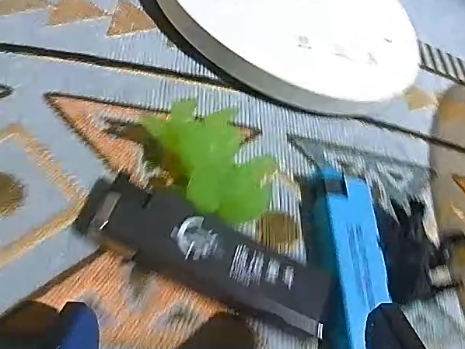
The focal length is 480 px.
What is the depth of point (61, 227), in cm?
14.4
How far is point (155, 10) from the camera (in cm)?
20.7
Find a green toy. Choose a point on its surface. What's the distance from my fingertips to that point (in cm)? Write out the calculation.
Where the fingertips would meet: at (226, 310), depth ≈ 13.1 cm
Green toy: at (196, 152), depth ≈ 15.6 cm
Ahead = object depth - fingertip depth = 15.6 - 13.1 = 2.5 cm
Right of the fingertips ≈ -1.0 cm
Down from the fingertips ≈ -4.5 cm
Distance = √(ahead² + right² + down²) = √(2.5² + (-1.0)² + (-4.5)²) = 5.2 cm
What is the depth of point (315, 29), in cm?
21.8
